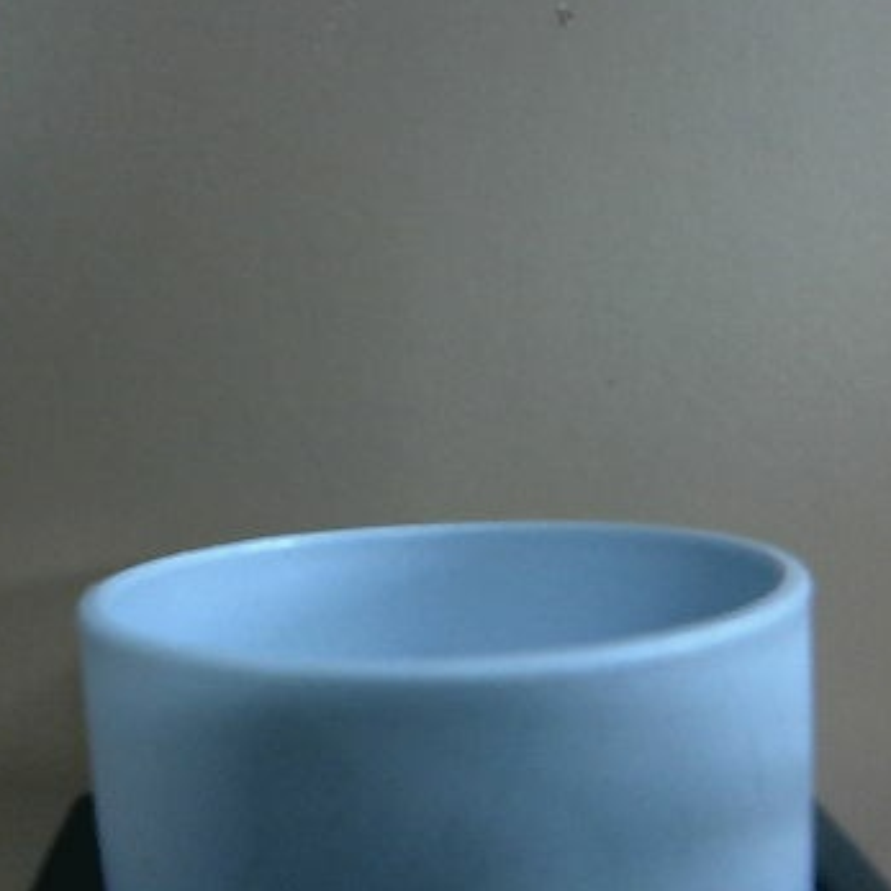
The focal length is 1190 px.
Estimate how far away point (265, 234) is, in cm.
16.9
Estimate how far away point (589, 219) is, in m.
0.186
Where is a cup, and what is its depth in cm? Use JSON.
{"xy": [424, 771], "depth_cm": 10.7}
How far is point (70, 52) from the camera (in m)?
0.159
